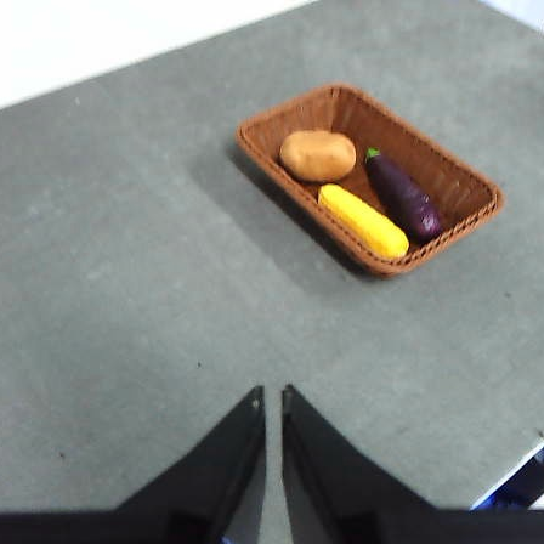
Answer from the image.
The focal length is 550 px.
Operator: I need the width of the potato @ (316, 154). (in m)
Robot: Around 0.067 m.
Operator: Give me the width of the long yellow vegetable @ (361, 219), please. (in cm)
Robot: Around 3.5 cm.
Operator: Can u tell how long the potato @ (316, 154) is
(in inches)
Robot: Around 3.9 in.
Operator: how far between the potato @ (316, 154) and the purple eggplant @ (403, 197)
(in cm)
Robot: Around 11.7 cm.
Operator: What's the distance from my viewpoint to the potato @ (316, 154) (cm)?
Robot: Around 67.0 cm.
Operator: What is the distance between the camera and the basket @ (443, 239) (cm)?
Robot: Around 57.6 cm.
